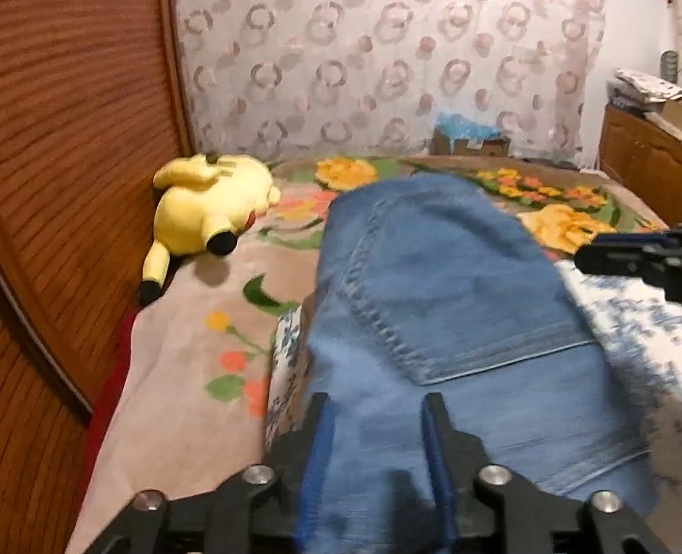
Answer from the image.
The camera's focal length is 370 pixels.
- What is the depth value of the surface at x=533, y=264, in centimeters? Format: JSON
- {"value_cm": 22}
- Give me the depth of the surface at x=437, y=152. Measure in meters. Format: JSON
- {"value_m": 1.82}
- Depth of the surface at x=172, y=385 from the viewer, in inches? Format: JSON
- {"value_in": 20}
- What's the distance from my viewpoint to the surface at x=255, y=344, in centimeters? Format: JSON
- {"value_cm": 54}
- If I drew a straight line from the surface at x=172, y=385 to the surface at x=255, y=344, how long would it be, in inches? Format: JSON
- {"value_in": 6}
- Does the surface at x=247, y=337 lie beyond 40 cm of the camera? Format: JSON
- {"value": true}
